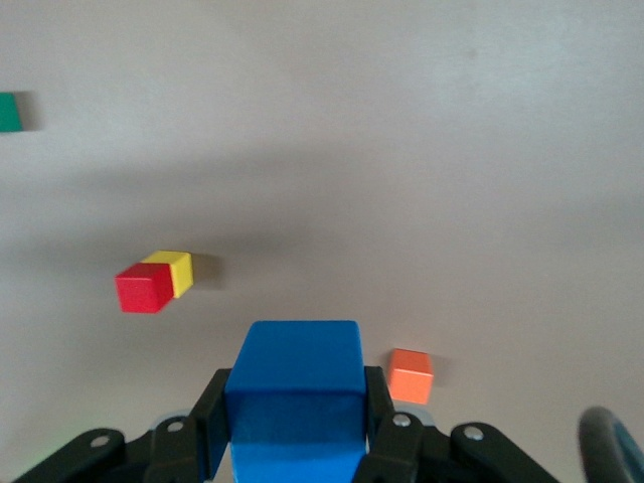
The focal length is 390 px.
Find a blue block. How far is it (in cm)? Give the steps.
Location: (296, 387)
Edge pixels: (226, 401), (364, 401)
Apparent span = 364 - 226 = 138 px
True span ≈ 4.7 cm
Distance from the camera = focal length · true span / apparent span = 390 · 4.7 / 138 = 13.3 cm
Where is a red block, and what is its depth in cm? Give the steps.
Location: (144, 287)
Edge pixels: (144, 264), (144, 312)
Apparent span = 312 - 264 = 48 px
True span ≈ 6.1 cm
Distance from the camera = focal length · true span / apparent span = 390 · 6.1 / 48 = 49.6 cm
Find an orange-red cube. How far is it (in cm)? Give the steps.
Location: (410, 367)
Edge pixels: (406, 402), (414, 351)
Apparent span = √((414 - 406)² + (402 - 351)²) = 52 px
True span ≈ 6.9 cm
Distance from the camera = focal length · true span / apparent span = 390 · 6.9 / 52 = 51.8 cm
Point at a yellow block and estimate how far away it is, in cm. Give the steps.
Location: (179, 261)
Edge pixels: (159, 250), (191, 285)
Apparent span = √((191 - 159)² + (285 - 250)²) = 47 px
True span ≈ 6.7 cm
Distance from the camera = focal length · true span / apparent span = 390 · 6.7 / 47 = 55.6 cm
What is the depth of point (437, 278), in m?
0.52
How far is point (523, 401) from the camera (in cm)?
56.0
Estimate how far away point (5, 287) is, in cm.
61.4
